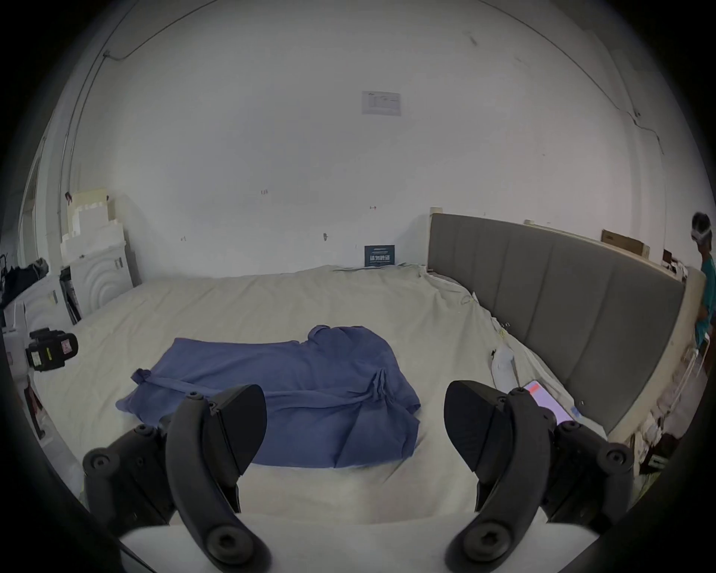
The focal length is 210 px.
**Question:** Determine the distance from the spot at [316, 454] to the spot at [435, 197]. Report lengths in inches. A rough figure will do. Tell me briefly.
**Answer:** Close to 50 in.

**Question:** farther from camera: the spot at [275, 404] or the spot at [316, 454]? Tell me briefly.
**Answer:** The spot at [275, 404] sits farther back.

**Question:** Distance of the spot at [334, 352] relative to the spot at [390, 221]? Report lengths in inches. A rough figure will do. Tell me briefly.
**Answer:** Looks like 35 in.

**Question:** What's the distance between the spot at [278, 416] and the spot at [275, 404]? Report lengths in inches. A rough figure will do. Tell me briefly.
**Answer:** Estimated: 1 in.

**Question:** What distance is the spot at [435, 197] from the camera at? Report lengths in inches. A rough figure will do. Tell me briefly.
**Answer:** 44 in.

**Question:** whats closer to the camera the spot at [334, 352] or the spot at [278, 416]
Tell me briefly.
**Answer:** Closer: the spot at [278, 416]

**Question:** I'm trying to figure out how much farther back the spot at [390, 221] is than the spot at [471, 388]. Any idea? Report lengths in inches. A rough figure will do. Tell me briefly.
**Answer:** The spot at [390, 221] is 42 in farther back.

